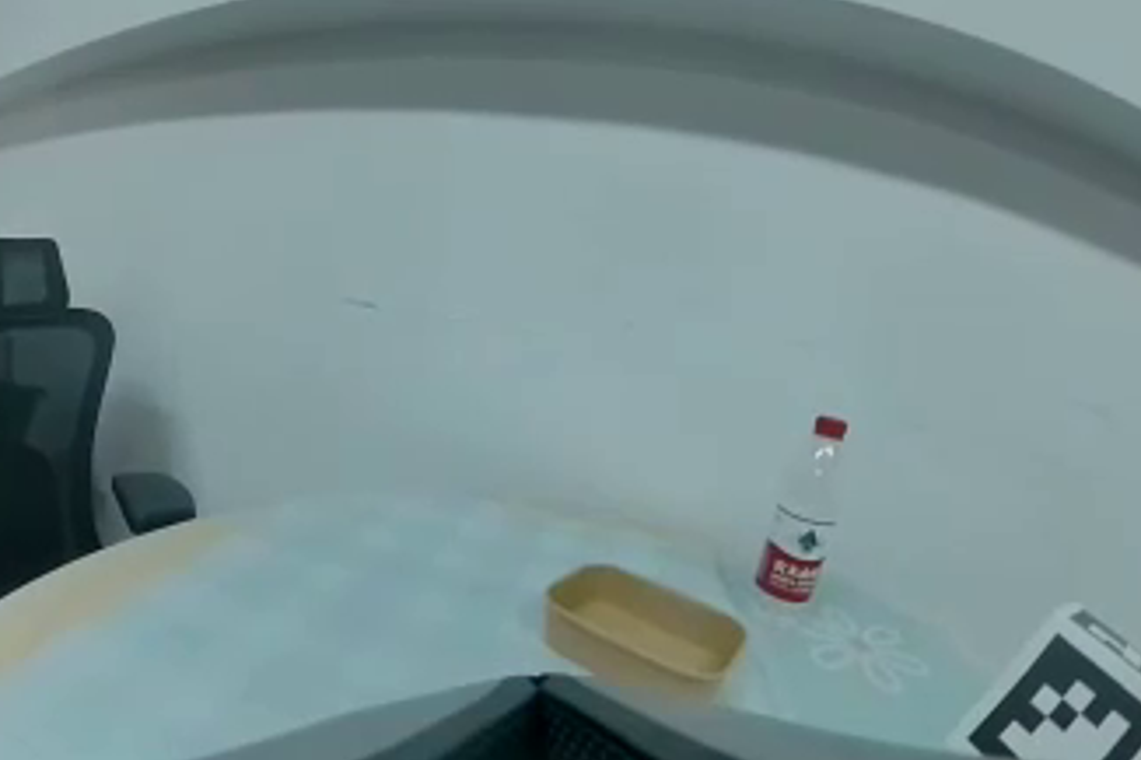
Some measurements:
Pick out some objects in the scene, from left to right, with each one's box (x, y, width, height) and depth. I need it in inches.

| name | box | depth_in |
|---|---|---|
| yellow rectangular container | [546, 564, 200, 129] | 19.4 |
| plastic bottle | [756, 417, 91, 185] | 19.3 |

